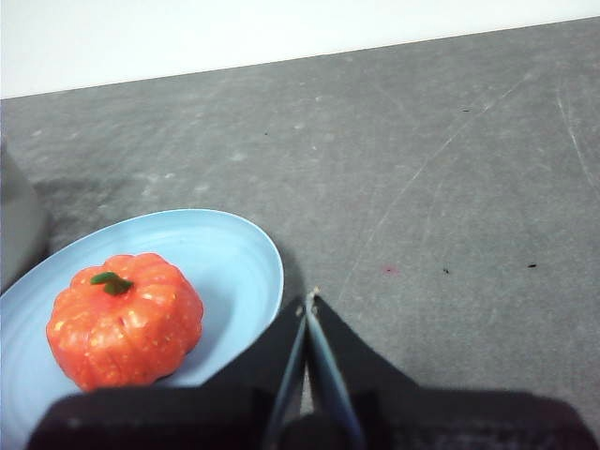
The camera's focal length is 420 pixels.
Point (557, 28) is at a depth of 62.7 centimeters.
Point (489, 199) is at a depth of 33.2 centimeters.
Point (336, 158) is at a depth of 42.4 centimeters.
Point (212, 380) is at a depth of 8.1 centimeters.
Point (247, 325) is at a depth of 26.8 centimeters.
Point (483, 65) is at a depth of 55.8 centimeters.
